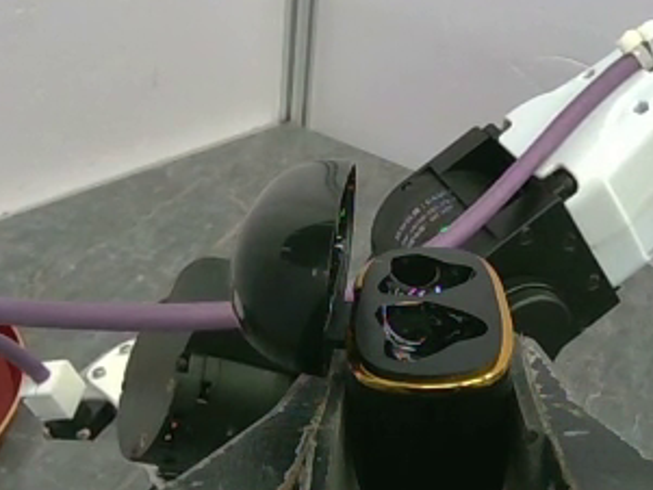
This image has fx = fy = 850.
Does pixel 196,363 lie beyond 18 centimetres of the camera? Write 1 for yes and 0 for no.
1

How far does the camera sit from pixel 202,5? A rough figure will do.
0.96 metres

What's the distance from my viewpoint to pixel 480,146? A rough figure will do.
0.31 metres

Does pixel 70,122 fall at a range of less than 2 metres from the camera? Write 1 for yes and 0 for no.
1

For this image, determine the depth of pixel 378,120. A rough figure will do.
1.06 metres

